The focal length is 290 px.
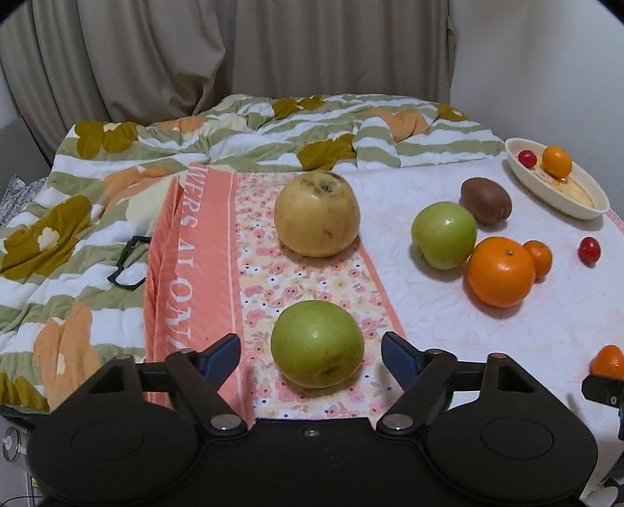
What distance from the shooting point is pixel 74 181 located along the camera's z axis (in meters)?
0.656

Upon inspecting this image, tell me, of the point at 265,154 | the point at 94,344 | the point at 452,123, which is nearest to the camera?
the point at 94,344

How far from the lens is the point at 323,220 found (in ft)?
0.687

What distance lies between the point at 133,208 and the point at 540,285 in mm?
738

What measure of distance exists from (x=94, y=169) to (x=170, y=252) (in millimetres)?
776

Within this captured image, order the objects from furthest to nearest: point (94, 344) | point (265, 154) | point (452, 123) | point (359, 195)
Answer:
point (452, 123)
point (265, 154)
point (94, 344)
point (359, 195)

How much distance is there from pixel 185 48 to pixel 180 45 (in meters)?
0.027

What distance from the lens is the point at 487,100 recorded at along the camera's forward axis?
3.130ft

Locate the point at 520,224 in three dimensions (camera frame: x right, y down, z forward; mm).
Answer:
(236, -54, 266)

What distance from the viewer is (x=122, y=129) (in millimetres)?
717

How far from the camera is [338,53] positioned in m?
1.073

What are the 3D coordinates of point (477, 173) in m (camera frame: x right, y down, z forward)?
(0.226, -0.135, 0.336)

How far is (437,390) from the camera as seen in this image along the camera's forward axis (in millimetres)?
75

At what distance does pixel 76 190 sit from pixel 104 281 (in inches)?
17.32

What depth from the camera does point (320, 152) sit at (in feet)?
2.308

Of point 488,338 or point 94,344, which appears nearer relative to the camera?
point 488,338

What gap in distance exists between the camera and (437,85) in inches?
46.57

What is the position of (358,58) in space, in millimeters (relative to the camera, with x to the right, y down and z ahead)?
(222, -1026, 1117)

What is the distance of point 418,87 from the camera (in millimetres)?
1270

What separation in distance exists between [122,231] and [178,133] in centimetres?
44.1

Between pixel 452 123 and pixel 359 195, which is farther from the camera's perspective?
pixel 452 123

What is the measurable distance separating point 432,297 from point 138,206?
63.4cm

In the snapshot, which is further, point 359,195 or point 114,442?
point 359,195
